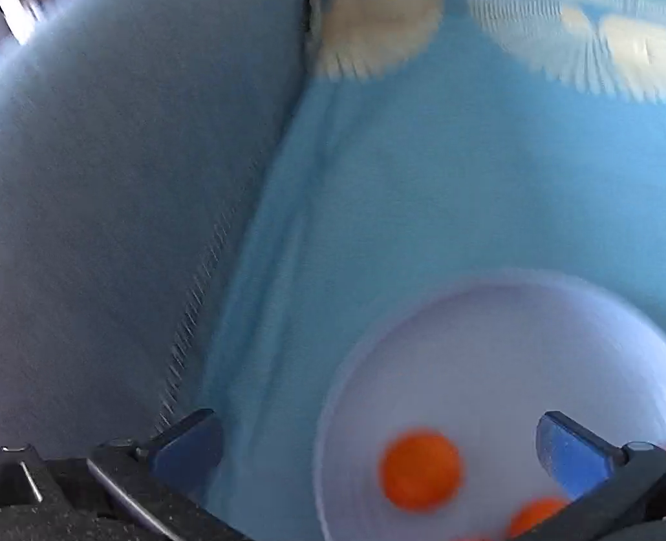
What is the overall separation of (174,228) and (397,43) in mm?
310

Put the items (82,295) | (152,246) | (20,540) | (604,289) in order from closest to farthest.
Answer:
(20,540) < (82,295) < (152,246) < (604,289)

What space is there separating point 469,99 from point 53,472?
38.0 centimetres

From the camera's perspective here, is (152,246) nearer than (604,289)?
Yes

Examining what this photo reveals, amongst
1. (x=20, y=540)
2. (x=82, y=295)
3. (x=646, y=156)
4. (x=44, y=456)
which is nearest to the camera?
(x=20, y=540)

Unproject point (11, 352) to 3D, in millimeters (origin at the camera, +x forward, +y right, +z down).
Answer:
(143, -116, 27)

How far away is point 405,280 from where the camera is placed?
0.930ft

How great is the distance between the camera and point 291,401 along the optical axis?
0.810ft

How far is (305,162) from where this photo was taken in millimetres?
351

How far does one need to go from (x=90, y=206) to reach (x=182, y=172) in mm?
65

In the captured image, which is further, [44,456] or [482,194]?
[482,194]

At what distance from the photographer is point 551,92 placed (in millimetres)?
364

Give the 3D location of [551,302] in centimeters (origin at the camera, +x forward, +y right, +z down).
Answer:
(23.5, 11.5, 1.6)

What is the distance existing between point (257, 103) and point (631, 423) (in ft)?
1.011

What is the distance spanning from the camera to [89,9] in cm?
24.1

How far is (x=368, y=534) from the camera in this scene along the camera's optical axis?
0.615ft

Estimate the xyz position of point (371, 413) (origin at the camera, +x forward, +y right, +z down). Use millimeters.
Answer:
(219, 17, 67)

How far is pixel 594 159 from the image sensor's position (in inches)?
12.50

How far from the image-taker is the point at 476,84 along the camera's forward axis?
14.94 inches

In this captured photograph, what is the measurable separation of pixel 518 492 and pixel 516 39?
0.405m

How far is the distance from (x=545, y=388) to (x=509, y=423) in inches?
1.06

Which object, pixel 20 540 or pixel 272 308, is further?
pixel 272 308

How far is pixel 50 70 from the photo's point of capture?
0.203 meters
